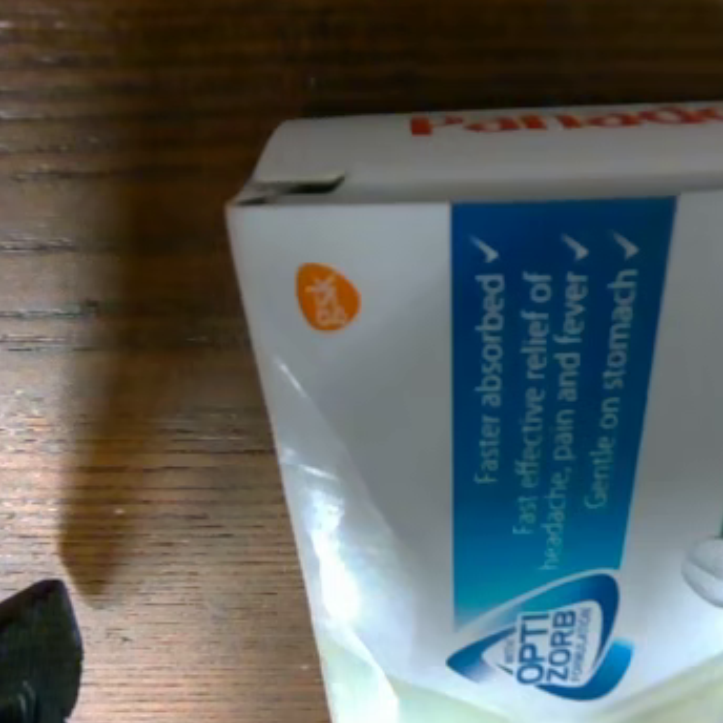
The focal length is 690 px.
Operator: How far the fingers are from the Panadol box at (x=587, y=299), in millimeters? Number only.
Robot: 64
